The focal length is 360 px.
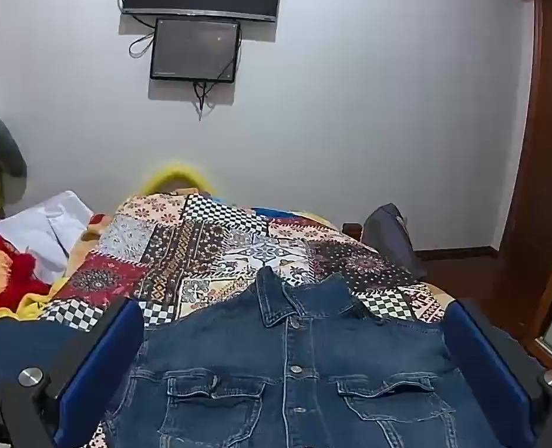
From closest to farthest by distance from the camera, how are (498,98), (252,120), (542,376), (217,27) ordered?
(542,376)
(217,27)
(252,120)
(498,98)

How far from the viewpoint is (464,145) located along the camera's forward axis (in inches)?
78.41

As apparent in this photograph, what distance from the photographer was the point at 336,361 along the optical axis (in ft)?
1.677

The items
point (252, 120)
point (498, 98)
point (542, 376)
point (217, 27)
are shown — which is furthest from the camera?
point (498, 98)

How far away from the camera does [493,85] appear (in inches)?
74.20

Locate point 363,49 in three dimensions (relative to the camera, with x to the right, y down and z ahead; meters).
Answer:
(0.452, -0.905, 1.680)

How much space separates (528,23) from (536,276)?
5.613 ft

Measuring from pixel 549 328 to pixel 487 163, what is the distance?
1.267m

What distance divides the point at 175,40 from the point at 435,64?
1.416 metres

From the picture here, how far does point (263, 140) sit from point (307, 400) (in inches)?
58.92

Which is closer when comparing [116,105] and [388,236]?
[116,105]

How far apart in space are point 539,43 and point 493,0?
0.430 metres

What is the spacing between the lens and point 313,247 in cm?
89.0

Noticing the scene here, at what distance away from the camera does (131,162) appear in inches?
66.29

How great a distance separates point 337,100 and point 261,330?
1478 millimetres

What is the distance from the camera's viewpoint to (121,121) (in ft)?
5.250

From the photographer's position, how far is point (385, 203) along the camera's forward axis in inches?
79.81

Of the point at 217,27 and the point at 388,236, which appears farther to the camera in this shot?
the point at 388,236

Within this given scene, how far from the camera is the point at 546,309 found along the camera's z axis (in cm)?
116.8

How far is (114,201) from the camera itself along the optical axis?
173.3cm

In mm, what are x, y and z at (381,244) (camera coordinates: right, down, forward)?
(555, 113, 1853)

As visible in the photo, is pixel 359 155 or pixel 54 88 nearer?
pixel 54 88

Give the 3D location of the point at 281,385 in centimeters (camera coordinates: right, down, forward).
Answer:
(0.6, 21.9, 45.5)
